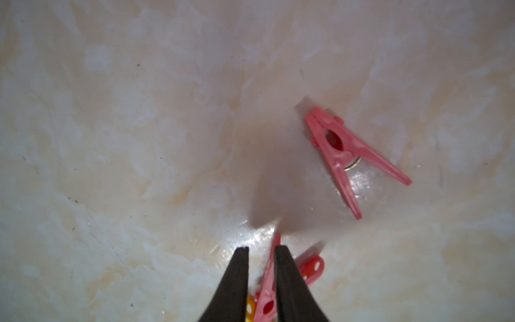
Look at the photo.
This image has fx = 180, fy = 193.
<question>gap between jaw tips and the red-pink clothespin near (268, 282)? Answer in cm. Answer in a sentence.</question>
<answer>The red-pink clothespin near (268, 282) lies roughly 2.0 centimeters from the fingertips.</answer>
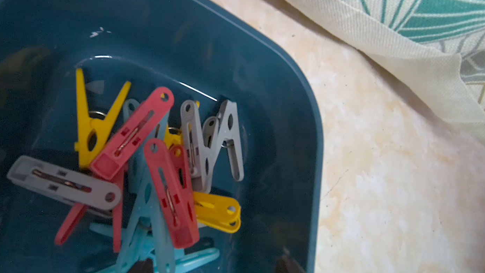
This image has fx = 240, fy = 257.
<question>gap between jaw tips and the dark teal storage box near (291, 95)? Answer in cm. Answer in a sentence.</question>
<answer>The dark teal storage box near (291, 95) lies roughly 10.4 centimeters from the fingertips.</answer>
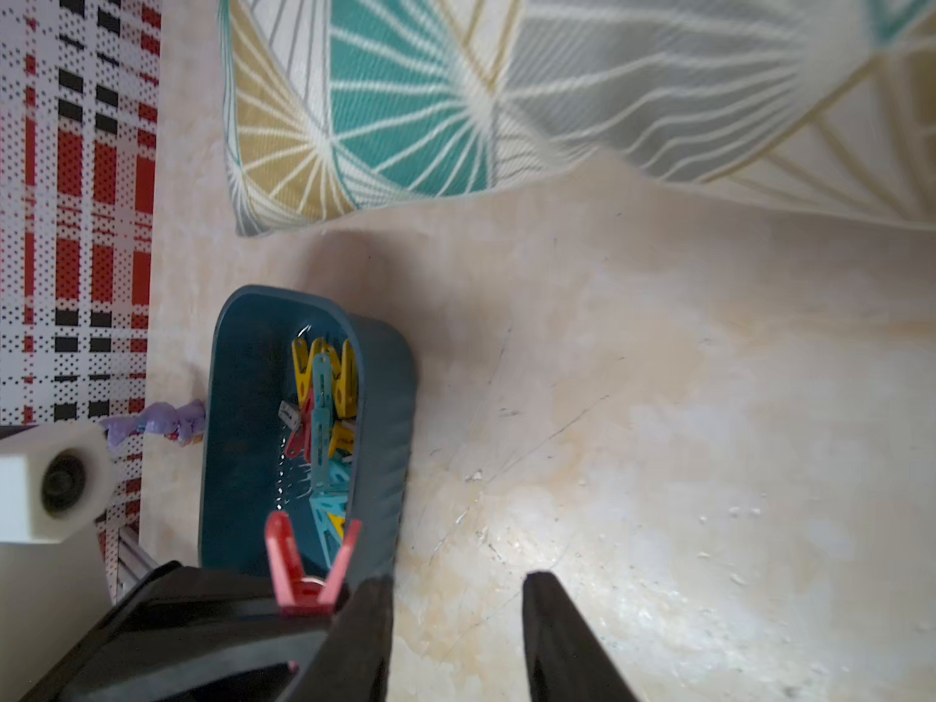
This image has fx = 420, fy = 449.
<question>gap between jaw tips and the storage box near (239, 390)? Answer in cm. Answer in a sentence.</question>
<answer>The storage box near (239, 390) lies roughly 30.1 centimeters from the fingertips.</answer>
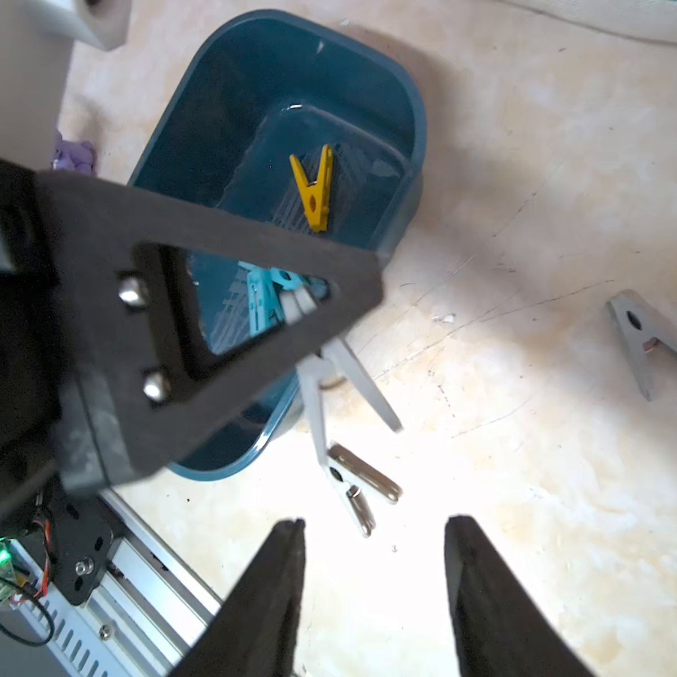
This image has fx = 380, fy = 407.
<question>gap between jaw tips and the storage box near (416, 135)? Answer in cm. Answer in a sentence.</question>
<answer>The storage box near (416, 135) lies roughly 17.2 centimeters from the fingertips.</answer>
